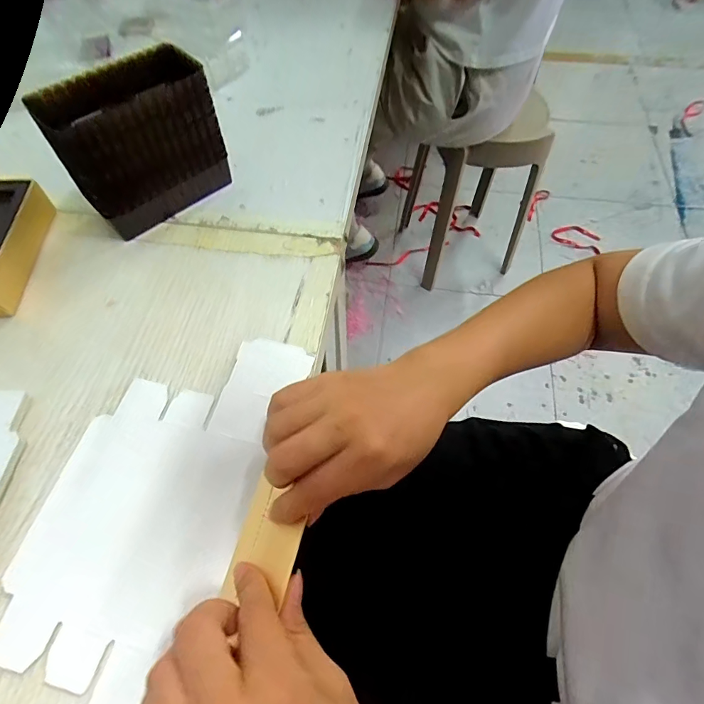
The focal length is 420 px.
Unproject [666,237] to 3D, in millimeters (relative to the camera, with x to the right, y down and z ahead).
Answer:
(1077, -393, 1439)

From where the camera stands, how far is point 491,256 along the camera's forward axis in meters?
1.35

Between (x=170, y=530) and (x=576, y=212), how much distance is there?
5.019 feet

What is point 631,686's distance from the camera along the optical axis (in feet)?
0.72

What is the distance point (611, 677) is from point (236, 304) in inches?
12.85

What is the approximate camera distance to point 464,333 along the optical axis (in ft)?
0.96

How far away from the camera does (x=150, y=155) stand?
0.31 meters

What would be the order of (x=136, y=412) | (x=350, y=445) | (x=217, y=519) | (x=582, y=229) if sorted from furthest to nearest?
(x=582, y=229) > (x=136, y=412) > (x=217, y=519) > (x=350, y=445)

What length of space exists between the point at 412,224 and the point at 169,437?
1.23 metres

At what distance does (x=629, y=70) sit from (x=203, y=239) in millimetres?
2271

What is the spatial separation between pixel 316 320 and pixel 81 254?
0.20m

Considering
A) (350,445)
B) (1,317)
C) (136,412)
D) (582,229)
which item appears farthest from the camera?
(582,229)

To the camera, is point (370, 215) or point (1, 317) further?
point (370, 215)

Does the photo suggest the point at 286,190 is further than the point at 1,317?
Yes

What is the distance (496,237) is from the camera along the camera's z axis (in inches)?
52.92

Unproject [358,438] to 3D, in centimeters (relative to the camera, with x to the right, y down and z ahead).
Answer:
(0.3, 4.3, 20.7)

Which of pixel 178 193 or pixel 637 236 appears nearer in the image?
pixel 178 193

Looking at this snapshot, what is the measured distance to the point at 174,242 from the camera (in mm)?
346

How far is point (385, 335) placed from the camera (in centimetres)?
117.0

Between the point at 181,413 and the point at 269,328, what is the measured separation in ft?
0.27

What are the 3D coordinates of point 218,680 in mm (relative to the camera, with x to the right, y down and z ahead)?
(-51, 126, 161)

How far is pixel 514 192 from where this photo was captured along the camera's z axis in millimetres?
1390

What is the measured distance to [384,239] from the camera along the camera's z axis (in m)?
1.33
